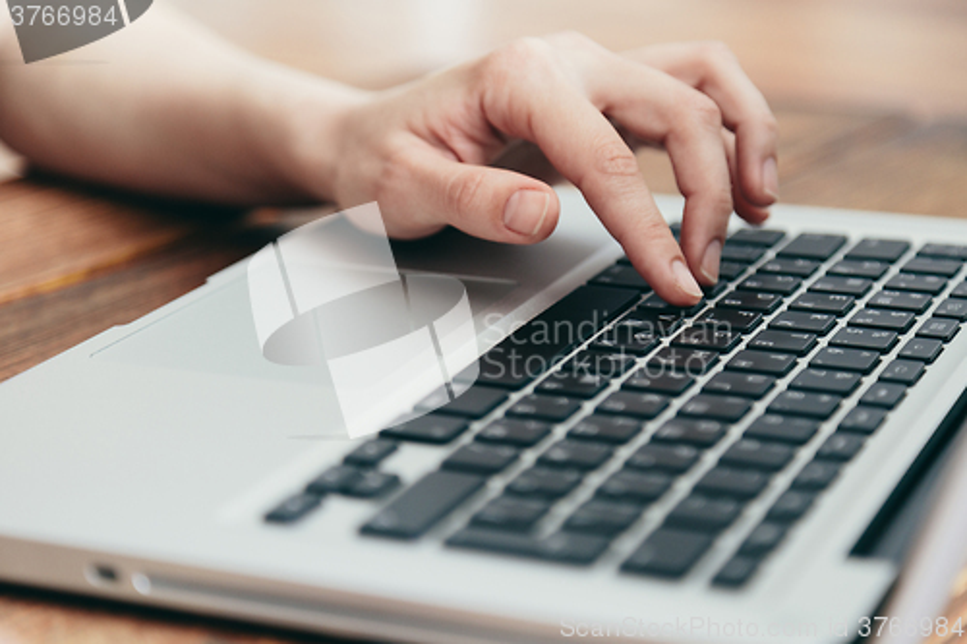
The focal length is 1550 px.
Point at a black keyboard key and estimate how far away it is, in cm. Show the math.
Location: (532, 546)
Opposite edges: (449, 538), (604, 550)
Span in the image = √((604 − 449)² + (550 − 538)²) = 155 px
Actual span ≈ 3.0 cm
Distance = focal length × actual span ÷ span in the image = 1550 × 3.0 ÷ 155 = 30.0 cm
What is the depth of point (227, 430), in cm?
34.5
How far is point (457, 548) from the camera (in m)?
0.303
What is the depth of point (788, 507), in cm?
30.5
